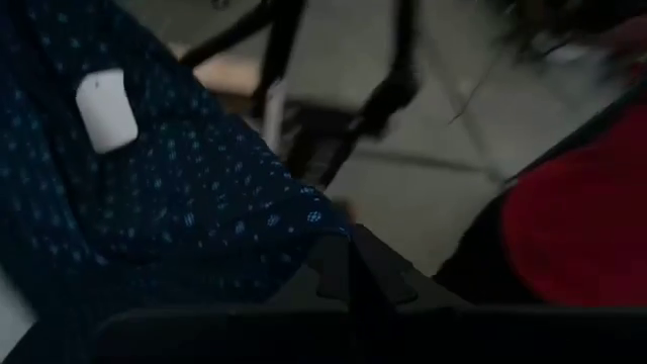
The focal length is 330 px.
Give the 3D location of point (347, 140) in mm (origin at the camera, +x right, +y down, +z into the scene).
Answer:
(45, -96, 697)

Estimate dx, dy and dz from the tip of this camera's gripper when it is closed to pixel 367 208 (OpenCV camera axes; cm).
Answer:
(20.1, 10.1, 157.3)

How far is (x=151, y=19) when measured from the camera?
6.153 feet

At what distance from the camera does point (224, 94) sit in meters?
0.642

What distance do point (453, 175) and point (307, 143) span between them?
5.396ft

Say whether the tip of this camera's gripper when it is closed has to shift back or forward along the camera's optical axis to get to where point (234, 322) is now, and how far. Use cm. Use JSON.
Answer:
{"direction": "back", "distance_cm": 7.5}

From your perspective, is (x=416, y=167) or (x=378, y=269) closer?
(x=378, y=269)

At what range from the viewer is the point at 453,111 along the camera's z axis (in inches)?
99.01

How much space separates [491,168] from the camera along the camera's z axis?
2.259 m

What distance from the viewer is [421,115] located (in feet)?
7.682

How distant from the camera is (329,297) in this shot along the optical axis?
0.061 m

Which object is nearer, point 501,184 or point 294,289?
point 294,289

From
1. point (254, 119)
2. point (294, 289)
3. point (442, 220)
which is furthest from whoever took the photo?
point (442, 220)

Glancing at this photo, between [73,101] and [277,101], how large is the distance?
0.366 metres

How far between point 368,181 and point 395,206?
0.657 ft

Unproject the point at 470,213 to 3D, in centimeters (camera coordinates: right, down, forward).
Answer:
(84.8, 16.8, 191.8)

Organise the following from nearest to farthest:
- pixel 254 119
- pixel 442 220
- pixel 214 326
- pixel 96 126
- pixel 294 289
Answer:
pixel 214 326 < pixel 294 289 < pixel 96 126 < pixel 254 119 < pixel 442 220

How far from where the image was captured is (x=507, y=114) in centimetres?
278.2

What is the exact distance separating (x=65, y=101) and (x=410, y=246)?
157.7 cm

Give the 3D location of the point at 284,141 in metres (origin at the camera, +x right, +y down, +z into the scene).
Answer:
(-0.081, -0.086, 0.638)

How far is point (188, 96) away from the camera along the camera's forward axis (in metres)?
0.224

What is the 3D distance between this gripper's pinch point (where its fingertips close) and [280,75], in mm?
482

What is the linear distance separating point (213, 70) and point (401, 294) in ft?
2.320

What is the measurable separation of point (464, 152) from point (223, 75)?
1977 millimetres

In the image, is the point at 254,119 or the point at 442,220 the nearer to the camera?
the point at 254,119

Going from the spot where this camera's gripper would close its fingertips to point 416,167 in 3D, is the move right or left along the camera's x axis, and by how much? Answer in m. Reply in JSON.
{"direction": "right", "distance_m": 0.538}

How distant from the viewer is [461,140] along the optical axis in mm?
2335
